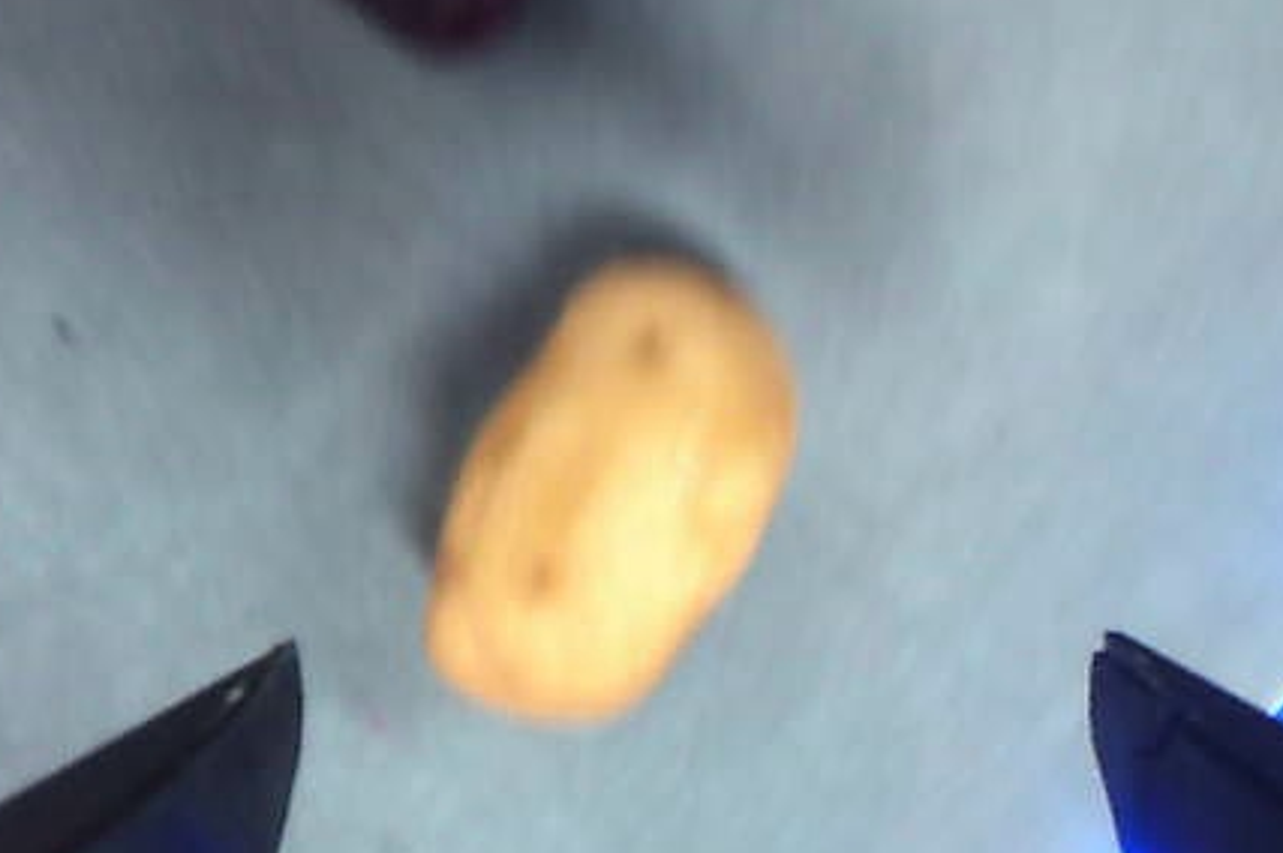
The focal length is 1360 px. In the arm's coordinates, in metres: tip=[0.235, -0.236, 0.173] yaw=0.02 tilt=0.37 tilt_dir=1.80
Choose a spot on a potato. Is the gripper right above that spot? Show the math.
Potato: pixel (611, 488)
Going straight down, the gripper lands at: (752, 556)
Error right in the image ≈ -0.026 m
Error up in the image ≈ 0.014 m
Image right, in the arm's axes = (cos(yaw), sin(yaw)) = (cos(0.02), sin(0.02)) = (1.000, 0.020)
Image up, in the arm's axes = (-sin(yaw), cos(yaw)) = (-0.020, 1.000)
Move = error right × image right + error up × image up = -0.026 × (1.000, 0.020) + 0.014 × (-0.020, 1.000) = (-0.026, 0.013) m
Target = tip + move = (0.235, -0.236) + (-0.026, 0.013) = (0.209, -0.223) m
Length of the move = √((-0.026)² + 0.013²) = 0.029 m
Lined up (within 0.02 m)? 0.029 ≥ 0.02, so no
